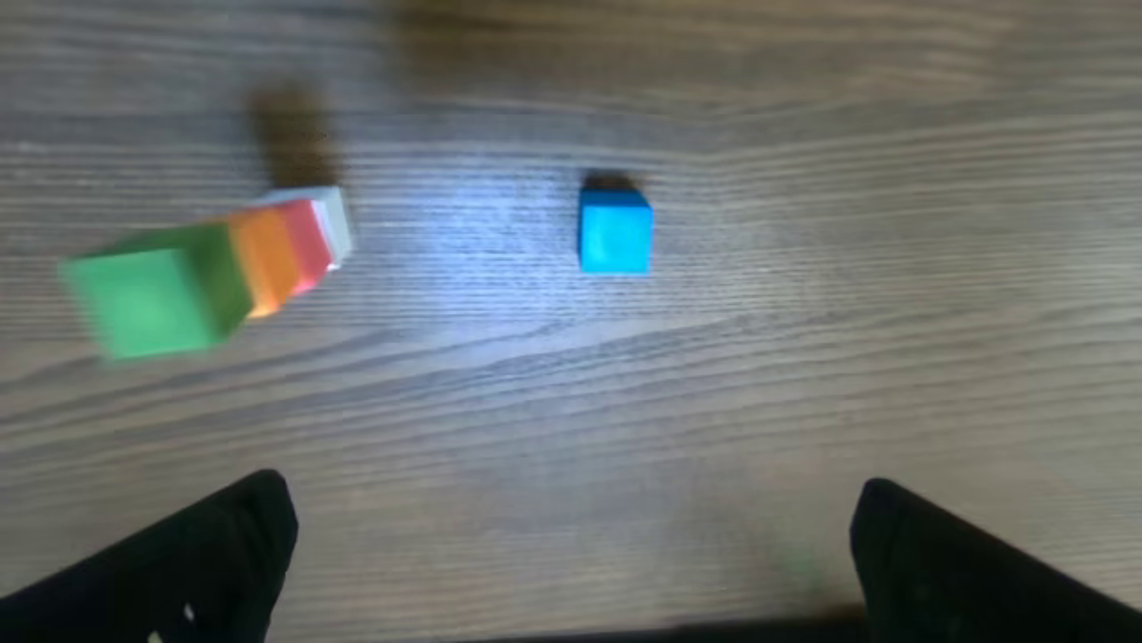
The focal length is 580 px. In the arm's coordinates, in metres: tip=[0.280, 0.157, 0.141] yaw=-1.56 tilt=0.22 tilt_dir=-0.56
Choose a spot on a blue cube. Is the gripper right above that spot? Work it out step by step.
Blue cube: pixel (616, 213)
Spot straight below the gripper: (553, 245)
Error right in the image: about 0.023 m
Error up in the image: about 0.018 m
Image right, in the arm's axes = (cos(yaw), sin(yaw)) = (cos(-1.56), sin(-1.56)) = (0.011, -1.000)
Image up, in the arm's axes = (-sin(yaw), cos(yaw)) = (1.000, 0.011)
Move = error right * image right + error up * image up = 0.023 * (0.011, -1.000) + 0.018 * (1.000, 0.011) = (0.018, -0.023) m
New position = tip + move = (0.280, 0.157) + (0.018, -0.023) = (0.298, 0.134) m
Distance to move = sqrt(0.018^2 + (-0.023)^2) = 0.029 m
Lined up (within 0.02 m)? 0.029 >= 0.02, so no
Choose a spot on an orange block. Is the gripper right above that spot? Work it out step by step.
Orange block: pixel (259, 233)
Spot straight below the gripper: (553, 245)
Error right in the image: about -0.084 m
Error up in the image: about 0.028 m
Image right, in the arm's axes = (cos(yaw), sin(yaw)) = (cos(-1.56), sin(-1.56)) = (0.011, -1.000)
Image up, in the arm's axes = (-sin(yaw), cos(yaw)) = (1.000, 0.011)
Move = error right * image right + error up * image up = -0.084 * (0.011, -1.000) + 0.028 * (1.000, 0.011) = (0.027, 0.084) m
New position = tip + move = (0.280, 0.157) + (0.027, 0.084) = (0.307, 0.241) m
Distance to move = sqrt(0.027^2 + 0.084^2) = 0.088 m
Lined up (within 0.02 m)? 0.088 >= 0.02, so no
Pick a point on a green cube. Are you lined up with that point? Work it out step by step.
Green cube: pixel (161, 292)
Spot straight below the gripper: (553, 245)
Error right in the image: about -0.093 m
Error up in the image: about 0.023 m (as if seen from straight overhead; perspective puts the point's pixel below the landing spot)
Image right, in the arm's axes = (cos(yaw), sin(yaw)) = (cos(-1.56), sin(-1.56)) = (0.011, -1.000)
Image up, in the arm's axes = (-sin(yaw), cos(yaw)) = (1.000, 0.011)
Move = error right * image right + error up * image up = -0.093 * (0.011, -1.000) + 0.023 * (1.000, 0.011) = (0.022, 0.093) m
New position = tip + move = (0.280, 0.157) + (0.022, 0.093) = (0.302, 0.250) m
Distance to move = sqrt(0.022^2 + 0.093^2) = 0.096 m
Lined up (within 0.02 m)? 0.096 >= 0.02, so no
